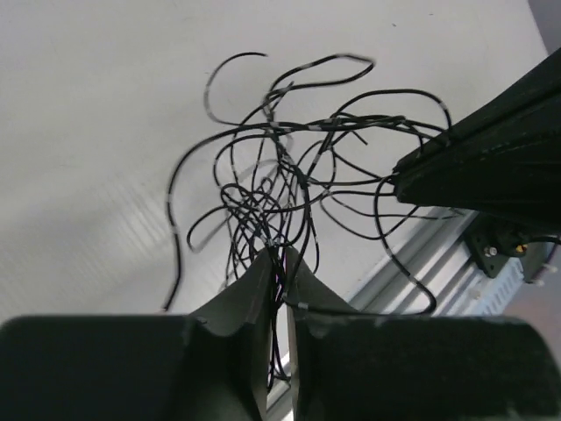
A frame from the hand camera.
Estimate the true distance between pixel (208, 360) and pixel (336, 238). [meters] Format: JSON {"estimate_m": 0.278}
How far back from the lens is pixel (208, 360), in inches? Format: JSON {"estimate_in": 1.7}
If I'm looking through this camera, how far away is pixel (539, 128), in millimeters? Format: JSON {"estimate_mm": 97}
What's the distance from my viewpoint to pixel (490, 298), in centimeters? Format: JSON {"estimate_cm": 40.4}
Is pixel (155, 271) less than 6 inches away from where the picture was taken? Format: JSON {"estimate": false}
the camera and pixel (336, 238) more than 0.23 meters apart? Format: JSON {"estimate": true}
